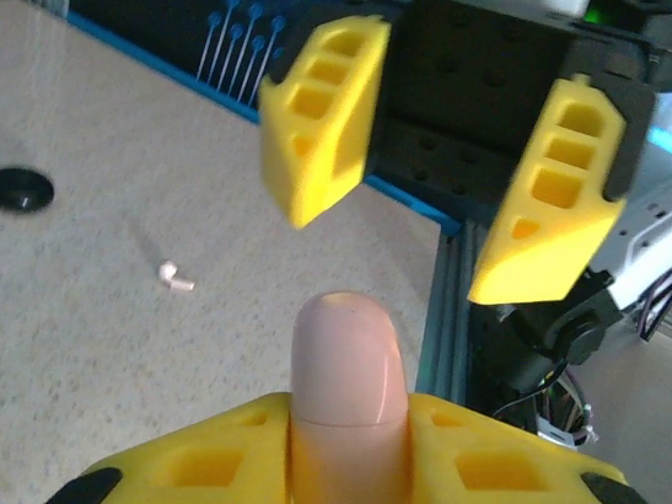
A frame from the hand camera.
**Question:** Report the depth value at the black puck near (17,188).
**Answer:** 38.4 cm.

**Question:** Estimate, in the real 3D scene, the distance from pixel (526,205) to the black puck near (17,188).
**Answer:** 40.8 cm.

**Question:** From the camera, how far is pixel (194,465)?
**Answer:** 6.9 cm.

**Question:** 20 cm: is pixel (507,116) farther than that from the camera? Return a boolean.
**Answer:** False

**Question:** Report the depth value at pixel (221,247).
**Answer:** 46.1 cm.

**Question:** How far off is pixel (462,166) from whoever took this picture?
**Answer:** 17.7 cm.

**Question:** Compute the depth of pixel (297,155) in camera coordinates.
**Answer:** 12.1 cm.

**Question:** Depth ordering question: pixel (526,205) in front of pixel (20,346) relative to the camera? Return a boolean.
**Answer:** True

